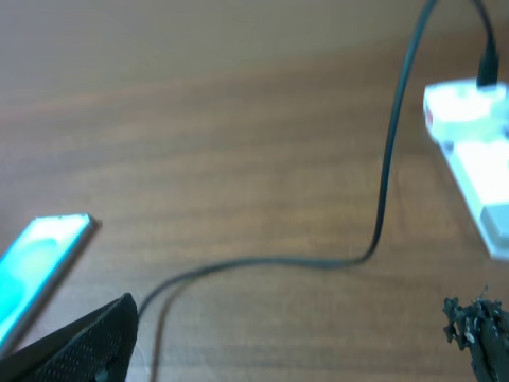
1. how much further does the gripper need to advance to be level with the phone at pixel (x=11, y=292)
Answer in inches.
5.3
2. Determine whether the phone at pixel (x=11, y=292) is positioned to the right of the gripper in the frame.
no
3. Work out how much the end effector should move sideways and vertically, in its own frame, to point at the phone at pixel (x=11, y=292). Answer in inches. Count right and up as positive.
-8.9, -4.3
